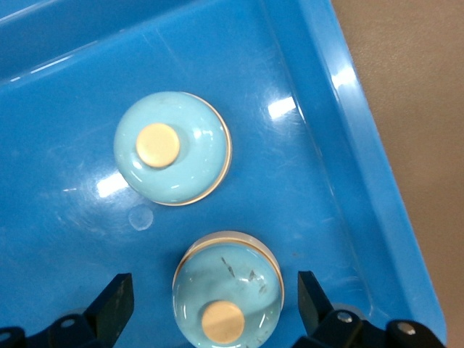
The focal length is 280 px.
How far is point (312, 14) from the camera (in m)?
0.136
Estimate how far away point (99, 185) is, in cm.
17.4
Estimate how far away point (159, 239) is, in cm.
17.4
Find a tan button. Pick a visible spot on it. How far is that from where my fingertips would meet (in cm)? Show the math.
Where the fingertips would meet: at (214, 277), depth ≈ 16.4 cm
Tan button: at (158, 144), depth ≈ 12.7 cm
Ahead = object depth - fingertip depth = 12.7 - 16.4 = -3.7 cm
Right of the fingertips ≈ -2.3 cm
Down from the fingertips ≈ -7.4 cm
Straight-line distance = √(ahead² + right² + down²) = √((-3.7)² + (-2.3)² + (-7.4)²) = 8.6 cm
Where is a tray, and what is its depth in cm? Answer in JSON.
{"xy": [308, 186], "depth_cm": 16.8}
